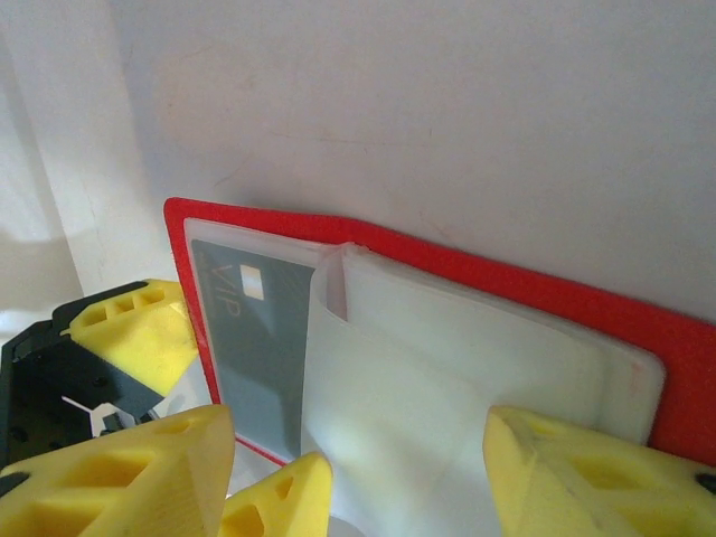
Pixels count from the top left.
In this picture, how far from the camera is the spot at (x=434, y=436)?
~11.5 centimetres.
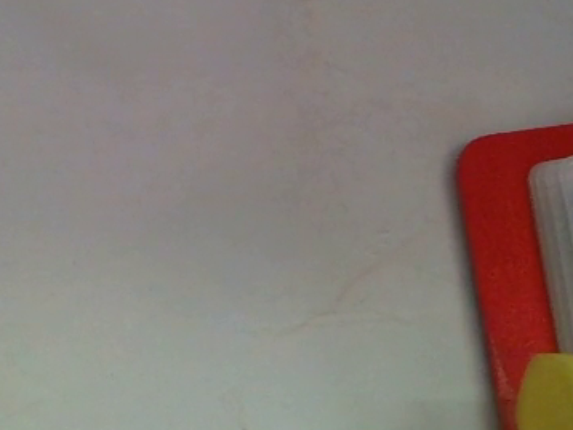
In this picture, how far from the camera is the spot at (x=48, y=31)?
~11.1 centimetres.
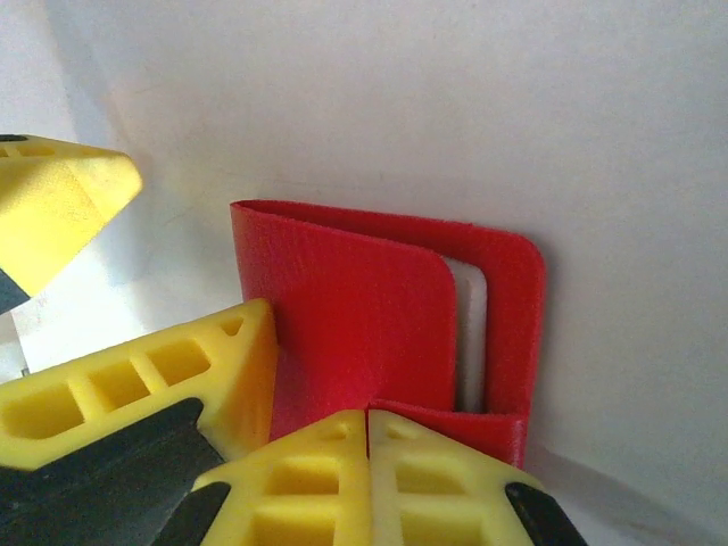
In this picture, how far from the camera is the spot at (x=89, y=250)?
~25.3 centimetres.
